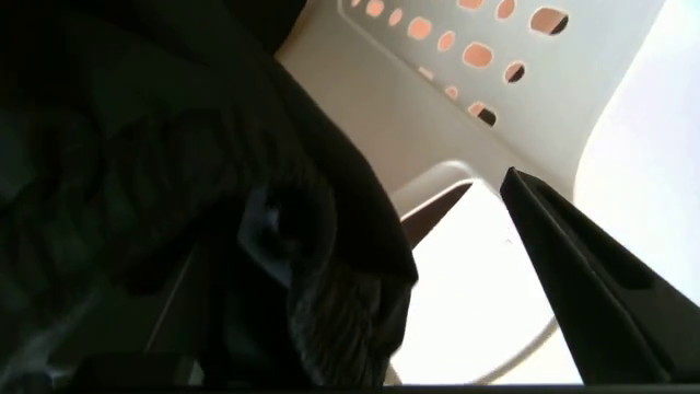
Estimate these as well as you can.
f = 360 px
The estimated depth of the surface at column 524, row 109 from the camera is 9.8 inches.
In this image, the depth of the surface at column 536, row 79 is roughly 9.7 inches.
The distance between the lens and the surface at column 569, row 51 is 9.5 inches.
The range from the camera to the surface at column 601, row 51 is 9.1 inches.
The range from the camera to the surface at column 558, row 132 is 9.4 inches.
The camera sees the surface at column 550, row 95 at a depth of 9.6 inches.
